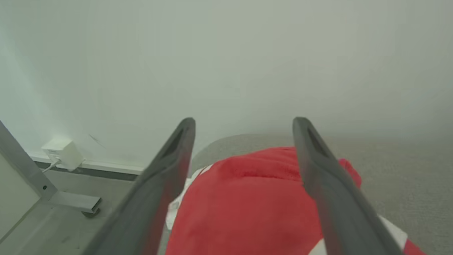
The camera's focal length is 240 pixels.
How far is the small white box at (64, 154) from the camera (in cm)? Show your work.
Physical size: about 11.5 cm
Edge pixels: (53, 140), (75, 168)
Size in the image = sqrt((75 - 53)^2 + (168 - 140)^2) = 36 px
Depth = focal length * physical size / size in the image = 240 * 11.5 / 36 = 76.7 cm
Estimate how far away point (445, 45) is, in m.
0.385
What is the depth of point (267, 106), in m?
0.523
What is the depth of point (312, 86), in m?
0.475
